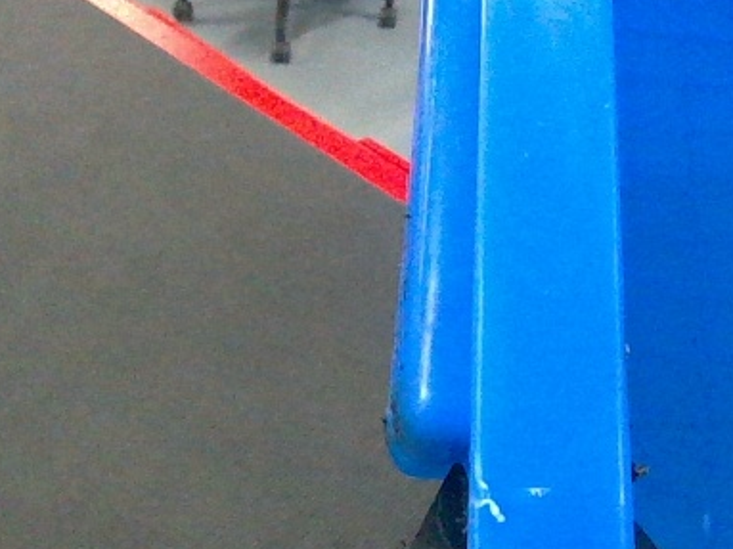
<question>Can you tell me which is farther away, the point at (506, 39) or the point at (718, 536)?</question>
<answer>The point at (718, 536)</answer>
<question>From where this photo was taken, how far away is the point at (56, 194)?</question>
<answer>About 568 millimetres</answer>
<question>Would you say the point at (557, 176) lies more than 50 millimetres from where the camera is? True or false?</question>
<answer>True</answer>
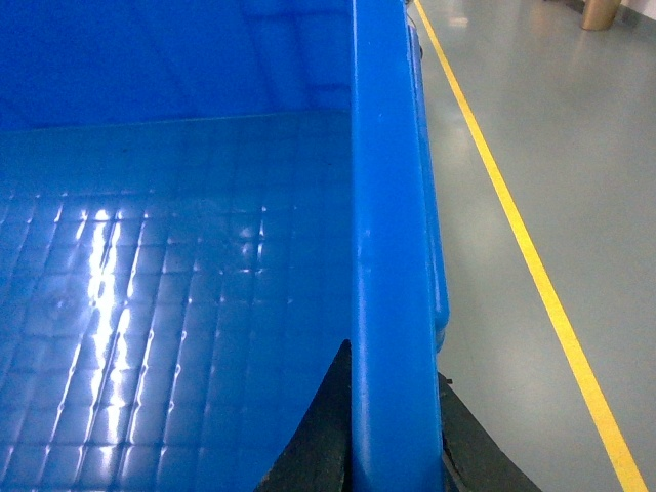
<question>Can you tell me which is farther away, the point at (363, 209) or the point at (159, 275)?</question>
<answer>The point at (159, 275)</answer>
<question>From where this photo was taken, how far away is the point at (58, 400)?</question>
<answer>About 240 millimetres</answer>
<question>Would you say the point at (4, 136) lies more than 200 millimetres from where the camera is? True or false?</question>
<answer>True</answer>
